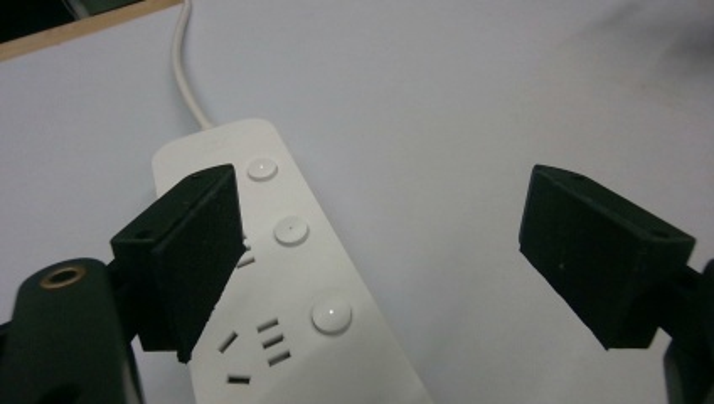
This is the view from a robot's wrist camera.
camera-to-point (231, 357) distance (metres)	0.126
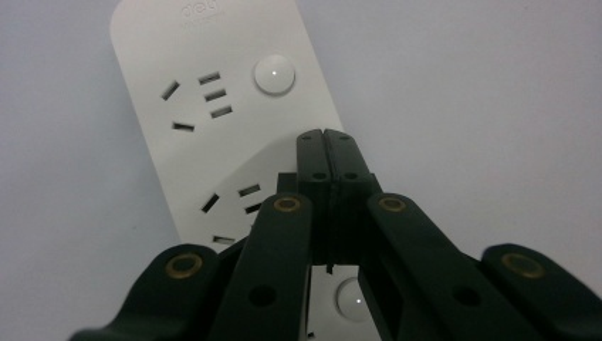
camera-to-point (419, 125) distance (metres)	0.145
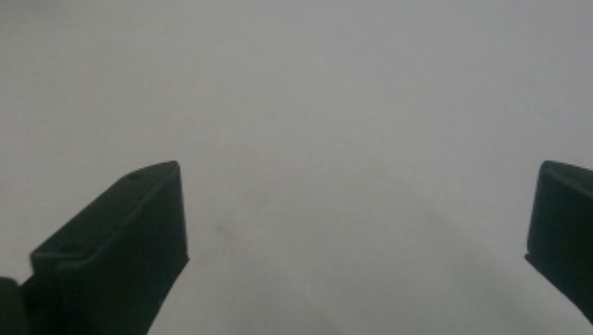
camera-to-point (8, 60) distance (metres)	0.241
